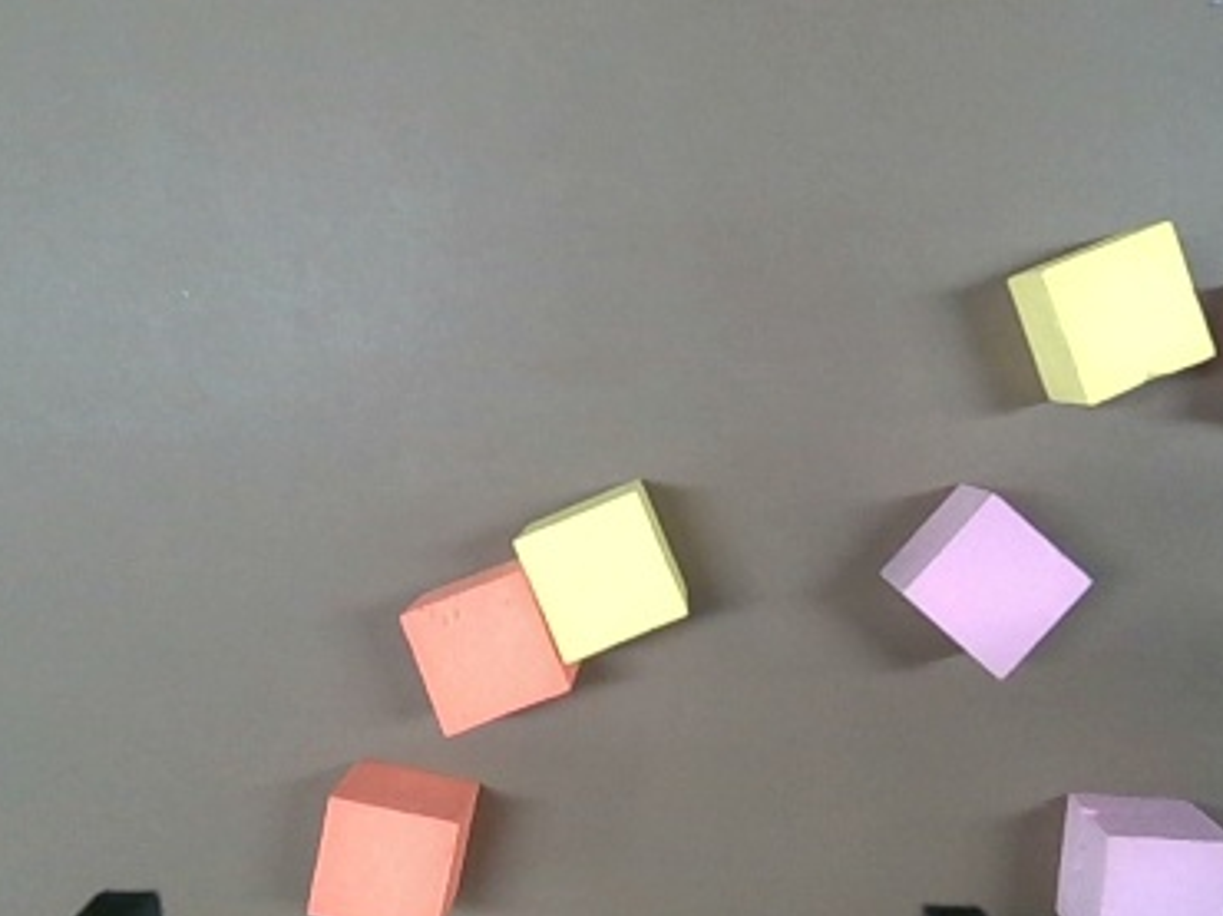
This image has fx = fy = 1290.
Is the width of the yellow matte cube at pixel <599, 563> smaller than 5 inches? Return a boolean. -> True
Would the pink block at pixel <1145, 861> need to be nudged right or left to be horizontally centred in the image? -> left
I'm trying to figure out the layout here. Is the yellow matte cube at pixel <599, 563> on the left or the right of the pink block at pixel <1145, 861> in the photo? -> left
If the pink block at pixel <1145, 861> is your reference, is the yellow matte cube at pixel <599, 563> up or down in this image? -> up
